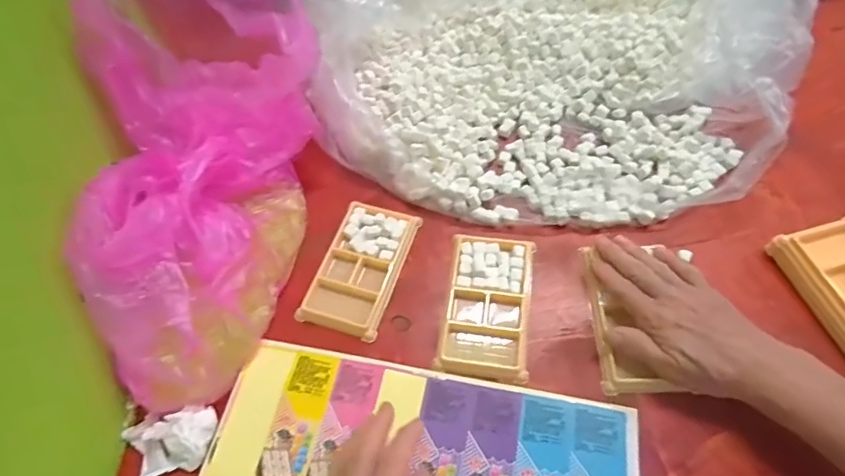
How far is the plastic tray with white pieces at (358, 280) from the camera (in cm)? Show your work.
Edges: (382, 209), (334, 330)
Physical size ≈ 12.9 cm
Size in the image = √((382 - 334)² + (330 - 209)²) = 130 px
Focal length ≈ 480 px
Depth = focal length × physical size / size in the image = 480 × 12.9 / 130 = 47.6 cm
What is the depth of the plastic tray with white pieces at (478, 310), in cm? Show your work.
Edges: (495, 238), (480, 378)
Physical size ≈ 13.0 cm
Size in the image = √((495 - 480)² + (378 - 238)²) = 141 px
Depth = focal length × physical size / size in the image = 480 × 13.0 / 141 = 44.3 cm
